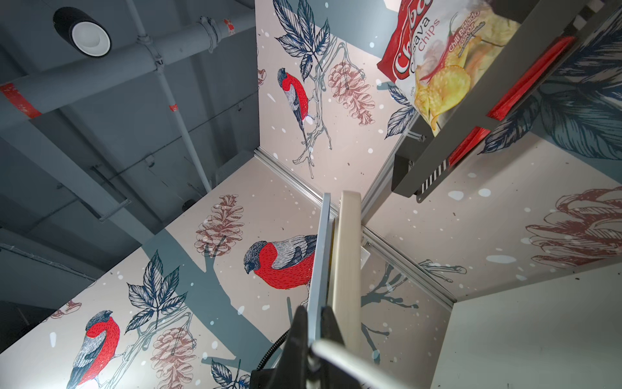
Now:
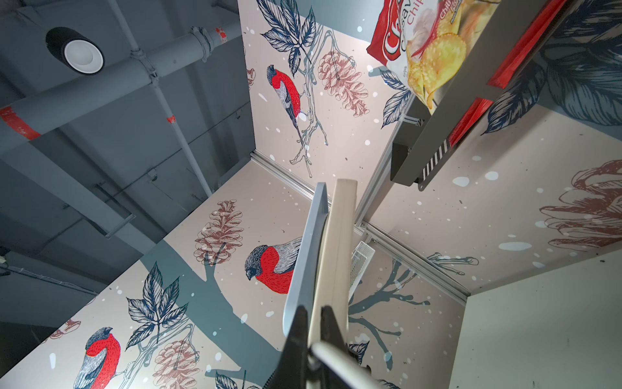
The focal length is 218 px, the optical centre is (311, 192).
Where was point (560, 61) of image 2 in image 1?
[553, 96]
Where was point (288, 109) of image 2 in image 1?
[295, 111]
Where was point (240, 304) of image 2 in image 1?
[238, 296]
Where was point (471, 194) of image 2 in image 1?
[465, 208]
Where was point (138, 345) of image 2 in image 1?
[137, 330]
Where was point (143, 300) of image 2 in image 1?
[143, 287]
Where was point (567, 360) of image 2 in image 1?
[539, 366]
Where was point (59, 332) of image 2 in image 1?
[60, 312]
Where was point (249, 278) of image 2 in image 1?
[247, 272]
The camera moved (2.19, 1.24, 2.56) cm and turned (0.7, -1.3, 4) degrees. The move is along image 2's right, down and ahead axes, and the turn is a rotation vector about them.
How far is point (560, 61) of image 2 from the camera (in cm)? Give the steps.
Same point in image 1: (553, 96)
Lens distortion: small, but non-square pixels can throw off triangulation
Estimated depth ≈ 33.1 cm
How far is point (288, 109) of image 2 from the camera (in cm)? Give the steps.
Same point in image 1: (295, 111)
Lens distortion: small
Corrected for the turn = (295, 111) rotated by (-0.7, 1.3, -4) degrees = (295, 115)
Parallax in x = 295 - 288 = 7 px, too small to triangulate
Estimated depth ≈ 70.3 cm
